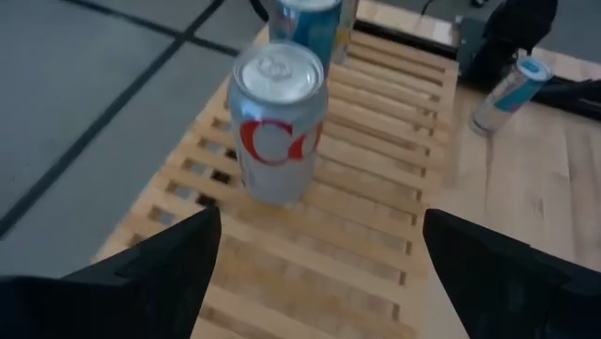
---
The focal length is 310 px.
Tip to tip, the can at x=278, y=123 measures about 12.6 cm.
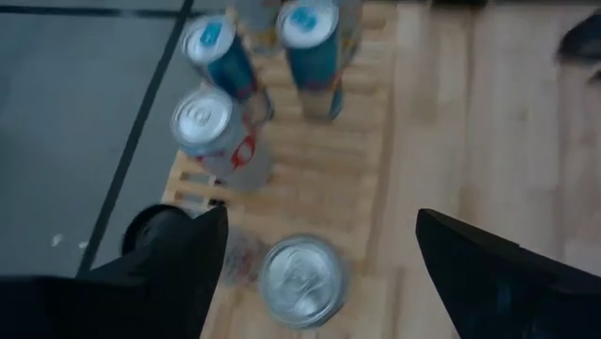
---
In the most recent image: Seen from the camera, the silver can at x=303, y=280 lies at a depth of 19.8 cm.
